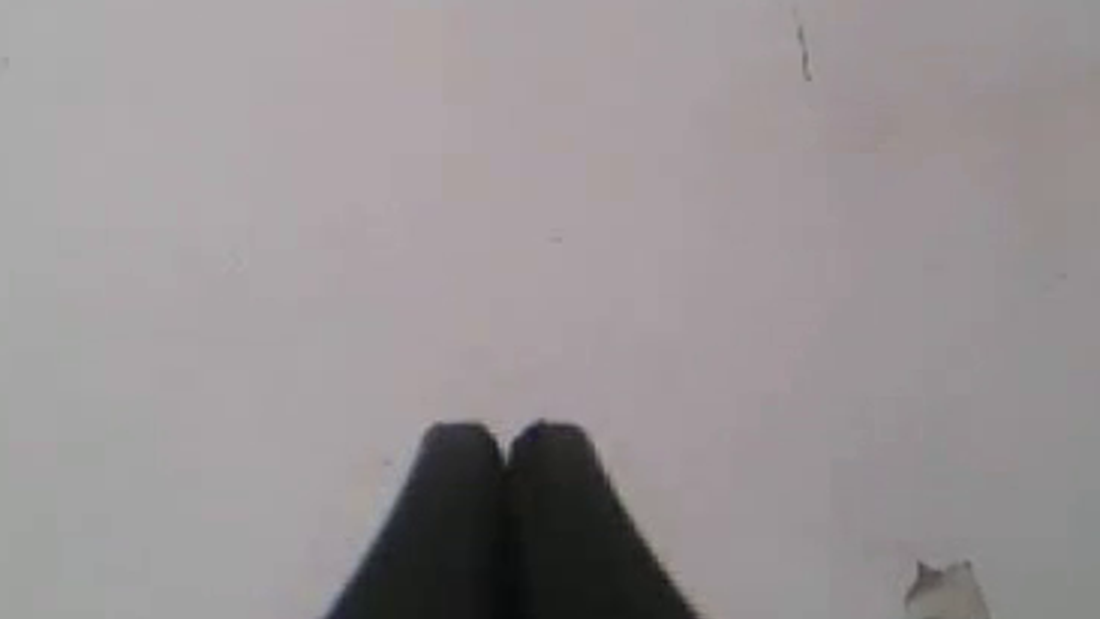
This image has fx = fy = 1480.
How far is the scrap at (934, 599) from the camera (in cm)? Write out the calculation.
Physical size ≈ 2.0 cm
Edges: (903, 599), (984, 599)
Size in the image = 984 - 903 = 81 px
Depth = focal length * physical size / size in the image = 1480 * 2.0 / 81 = 36.5 cm
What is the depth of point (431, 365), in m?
0.410
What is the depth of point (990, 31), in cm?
54.6
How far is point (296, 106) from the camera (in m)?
0.488
